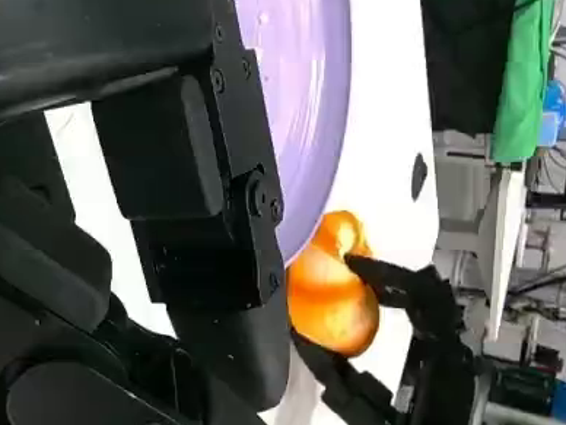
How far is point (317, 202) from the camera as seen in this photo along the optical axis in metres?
0.34

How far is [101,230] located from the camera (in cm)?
21.6

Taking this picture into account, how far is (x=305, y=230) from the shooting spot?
32.6 centimetres

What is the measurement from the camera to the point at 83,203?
20.5 cm

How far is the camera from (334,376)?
1.258 ft

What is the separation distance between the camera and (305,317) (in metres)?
0.36

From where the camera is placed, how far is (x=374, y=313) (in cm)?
38.4

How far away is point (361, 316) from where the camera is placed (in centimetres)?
37.4
